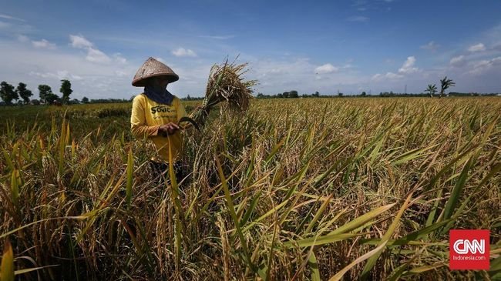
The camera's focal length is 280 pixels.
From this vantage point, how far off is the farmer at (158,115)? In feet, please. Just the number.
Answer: 8
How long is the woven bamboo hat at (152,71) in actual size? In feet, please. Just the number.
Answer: 1
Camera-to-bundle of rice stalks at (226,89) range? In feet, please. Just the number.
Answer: 9
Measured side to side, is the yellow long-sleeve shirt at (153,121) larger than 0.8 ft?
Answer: yes
